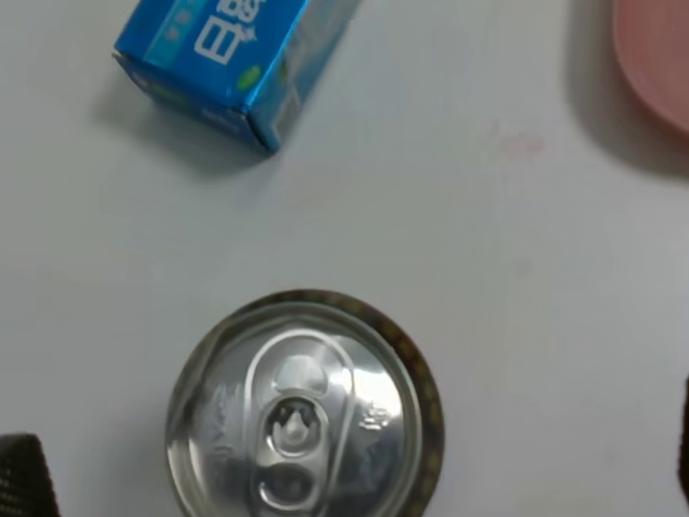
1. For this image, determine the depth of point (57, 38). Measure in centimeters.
32.0
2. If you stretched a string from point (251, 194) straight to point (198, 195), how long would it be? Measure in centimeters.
2.1
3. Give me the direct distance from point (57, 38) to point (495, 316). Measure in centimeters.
21.0
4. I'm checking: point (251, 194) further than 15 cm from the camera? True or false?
True.
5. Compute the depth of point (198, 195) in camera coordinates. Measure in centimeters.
29.5
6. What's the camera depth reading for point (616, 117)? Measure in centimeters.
28.8
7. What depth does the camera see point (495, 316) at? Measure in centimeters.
27.3
